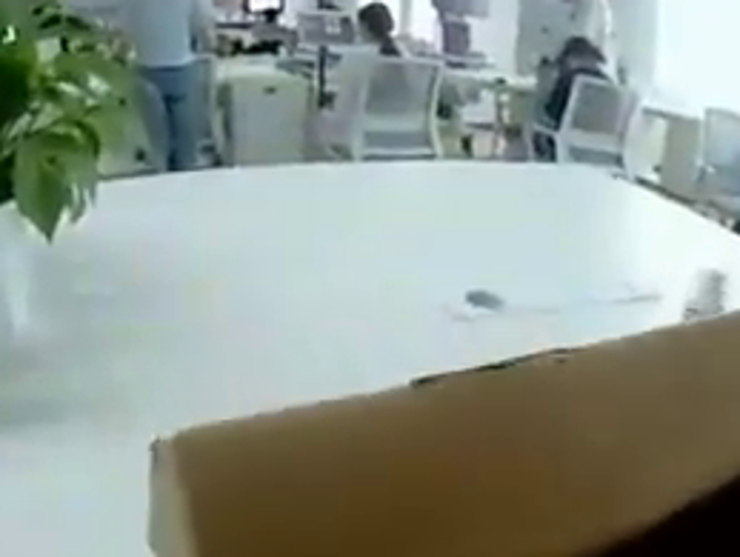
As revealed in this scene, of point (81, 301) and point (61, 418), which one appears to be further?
point (81, 301)

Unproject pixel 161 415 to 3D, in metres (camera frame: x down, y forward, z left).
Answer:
(0.091, 0.383, 0.140)

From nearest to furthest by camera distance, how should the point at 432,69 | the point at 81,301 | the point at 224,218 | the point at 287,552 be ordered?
the point at 287,552 < the point at 81,301 < the point at 224,218 < the point at 432,69

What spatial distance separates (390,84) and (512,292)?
2.479 metres

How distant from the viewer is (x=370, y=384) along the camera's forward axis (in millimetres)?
441

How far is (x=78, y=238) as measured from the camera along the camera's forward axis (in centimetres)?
69.4

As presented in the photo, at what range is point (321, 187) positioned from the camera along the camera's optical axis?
3.103 ft

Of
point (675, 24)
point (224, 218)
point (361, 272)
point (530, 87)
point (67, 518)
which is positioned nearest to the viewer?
point (67, 518)

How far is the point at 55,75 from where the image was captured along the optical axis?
431mm

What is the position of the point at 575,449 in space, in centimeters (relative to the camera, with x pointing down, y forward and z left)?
(4.1, 14.4, -5.4)

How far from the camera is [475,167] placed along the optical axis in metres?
1.164

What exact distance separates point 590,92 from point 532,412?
3.214 m

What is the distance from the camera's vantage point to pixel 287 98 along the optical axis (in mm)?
3160

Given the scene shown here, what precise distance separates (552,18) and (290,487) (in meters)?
6.902

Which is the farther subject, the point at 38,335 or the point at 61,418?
the point at 38,335

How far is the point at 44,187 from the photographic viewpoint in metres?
0.337

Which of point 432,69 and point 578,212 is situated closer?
point 578,212

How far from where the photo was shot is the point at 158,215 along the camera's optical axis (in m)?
0.778

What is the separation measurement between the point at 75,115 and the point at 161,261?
21.2 cm

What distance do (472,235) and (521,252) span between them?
0.234 feet

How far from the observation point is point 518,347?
0.512 metres

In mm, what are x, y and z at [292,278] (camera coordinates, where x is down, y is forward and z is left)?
(0, 610, 77)

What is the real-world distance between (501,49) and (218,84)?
13.897ft
